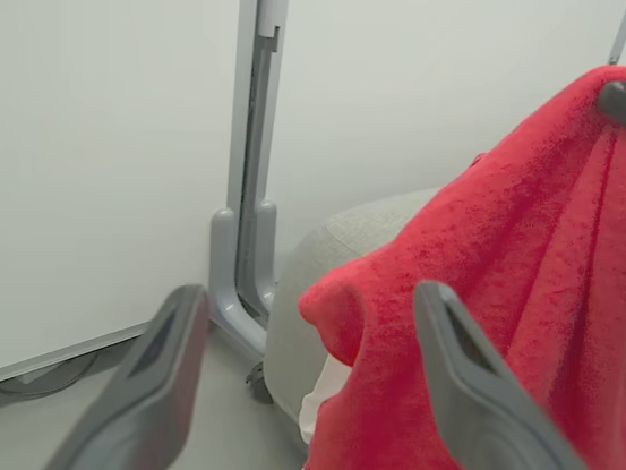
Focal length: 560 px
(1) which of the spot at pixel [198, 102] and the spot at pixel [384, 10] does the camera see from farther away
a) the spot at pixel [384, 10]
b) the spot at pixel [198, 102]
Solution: a) the spot at pixel [384, 10]
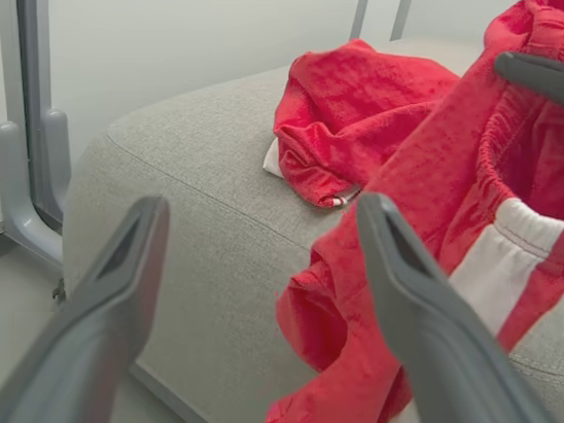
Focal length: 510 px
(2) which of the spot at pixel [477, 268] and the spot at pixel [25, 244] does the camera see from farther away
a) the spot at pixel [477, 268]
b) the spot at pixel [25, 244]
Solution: b) the spot at pixel [25, 244]
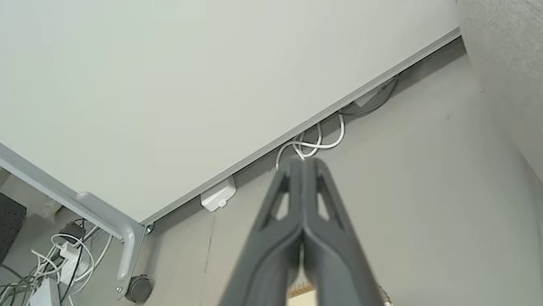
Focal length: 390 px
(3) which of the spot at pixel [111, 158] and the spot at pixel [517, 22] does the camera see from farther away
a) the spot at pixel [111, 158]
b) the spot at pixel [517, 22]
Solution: a) the spot at pixel [111, 158]
